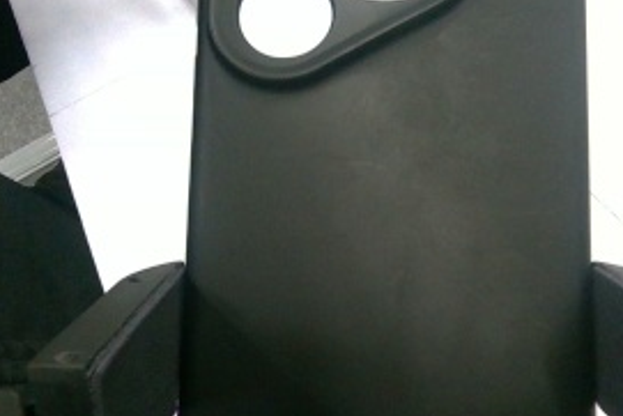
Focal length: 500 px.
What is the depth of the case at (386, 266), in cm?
8.4
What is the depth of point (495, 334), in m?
0.08
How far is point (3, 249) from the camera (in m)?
0.25
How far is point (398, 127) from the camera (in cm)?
8.4
